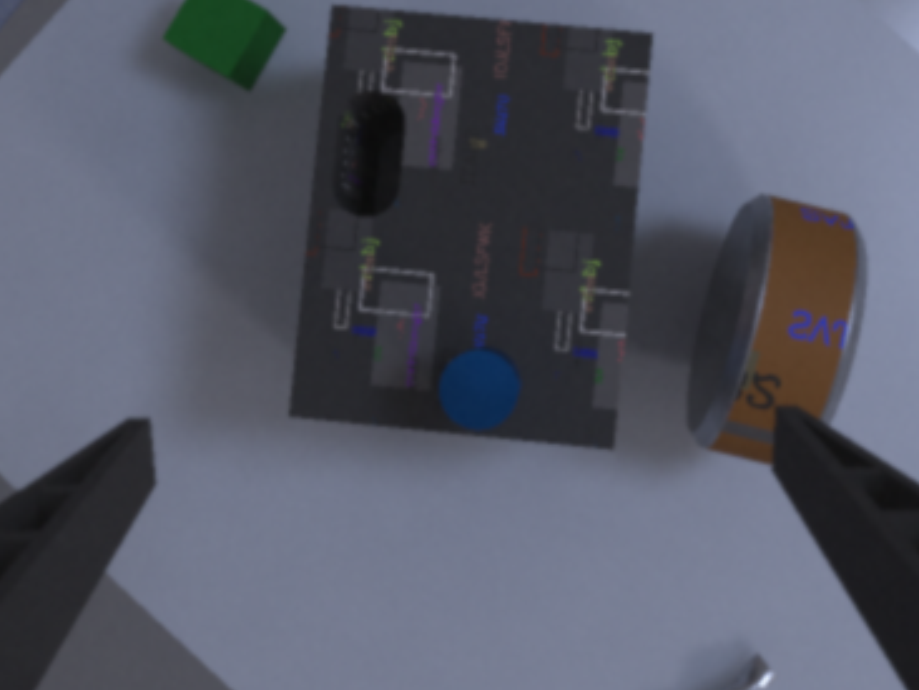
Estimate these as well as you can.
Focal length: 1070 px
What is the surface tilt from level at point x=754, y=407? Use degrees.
35°
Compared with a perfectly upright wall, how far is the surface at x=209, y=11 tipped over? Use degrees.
90°
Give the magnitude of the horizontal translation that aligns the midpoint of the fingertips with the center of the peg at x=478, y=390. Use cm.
1 centimeter
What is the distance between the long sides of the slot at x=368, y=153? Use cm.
2 centimeters
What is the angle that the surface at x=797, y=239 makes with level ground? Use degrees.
40°
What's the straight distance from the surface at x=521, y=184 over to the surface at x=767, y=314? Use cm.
8 centimeters
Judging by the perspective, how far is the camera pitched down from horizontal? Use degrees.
85°
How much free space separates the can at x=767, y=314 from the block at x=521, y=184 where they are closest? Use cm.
3 centimeters
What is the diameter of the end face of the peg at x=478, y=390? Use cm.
2 centimeters
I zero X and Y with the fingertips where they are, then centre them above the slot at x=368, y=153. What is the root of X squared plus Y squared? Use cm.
8 centimeters
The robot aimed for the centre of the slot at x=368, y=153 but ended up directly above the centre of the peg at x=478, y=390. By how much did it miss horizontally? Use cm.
8 centimeters
